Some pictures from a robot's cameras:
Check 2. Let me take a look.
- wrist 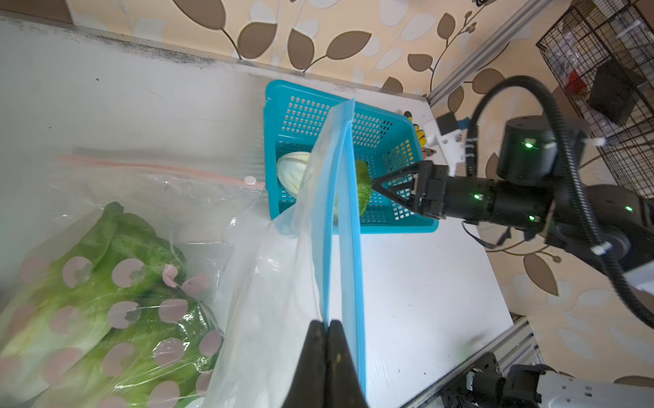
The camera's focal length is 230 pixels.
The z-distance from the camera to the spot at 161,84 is 416 mm.
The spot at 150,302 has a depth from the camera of 229 mm.
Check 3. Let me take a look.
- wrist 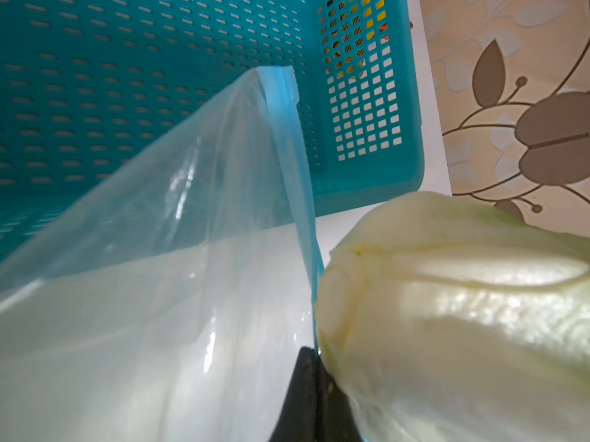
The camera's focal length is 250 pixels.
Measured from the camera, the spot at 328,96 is 291 mm away.
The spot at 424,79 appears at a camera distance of 452 mm.
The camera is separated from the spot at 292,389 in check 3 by 73 mm.
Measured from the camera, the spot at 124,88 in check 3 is 193 mm away.
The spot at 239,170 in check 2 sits 426 mm from the camera.
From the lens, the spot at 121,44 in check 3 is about 193 mm away.
